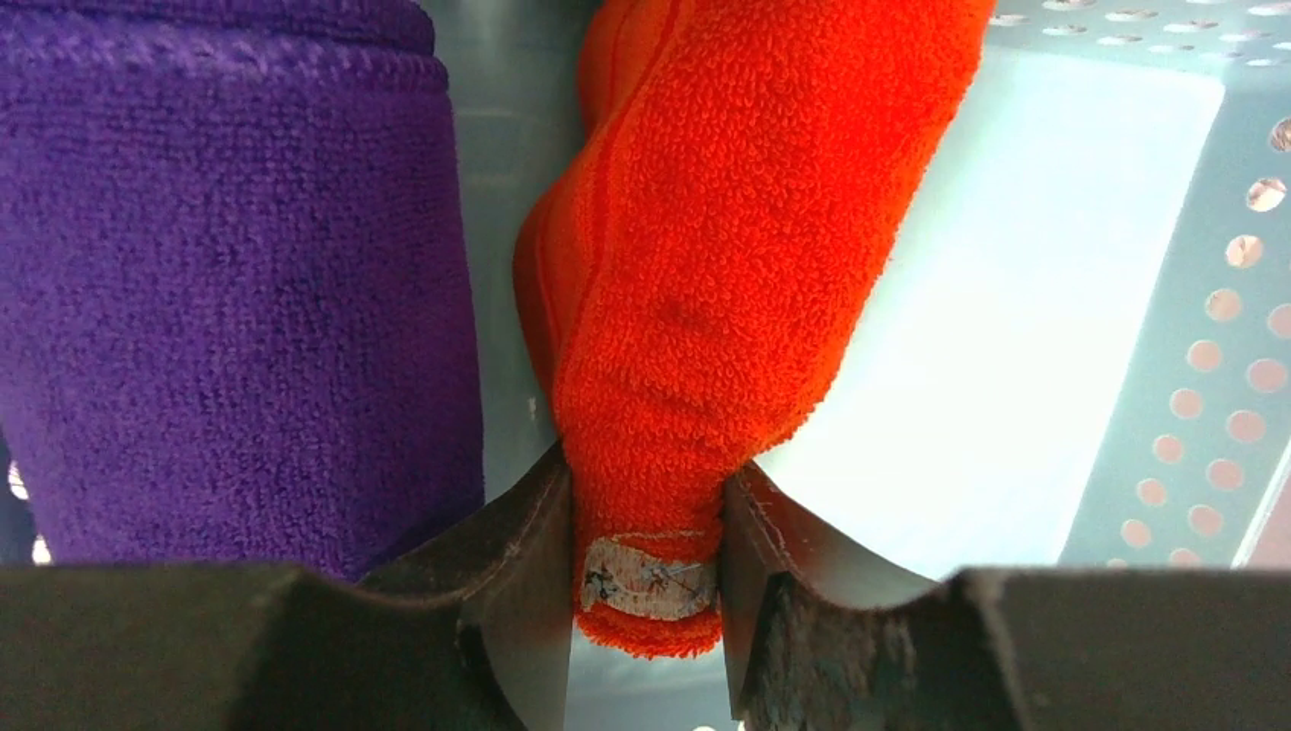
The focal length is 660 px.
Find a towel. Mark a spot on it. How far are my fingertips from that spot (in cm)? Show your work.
Where the fingertips would meet: pixel (647, 450), depth ≈ 14.9 cm
Towel: pixel (772, 105), depth ≈ 9.7 cm
Forward = object depth - fingertip depth = 9.7 - 14.9 = -5.2 cm
Right of the fingertips ≈ 1.9 cm
Down from the fingertips ≈ -5.7 cm
Distance = √(forward² + right² + down²) = √((-5.2)² + 1.9² + (-5.7)²) = 7.9 cm
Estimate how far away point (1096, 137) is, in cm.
17.2
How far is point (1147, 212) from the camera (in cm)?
18.1
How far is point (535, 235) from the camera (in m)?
0.136
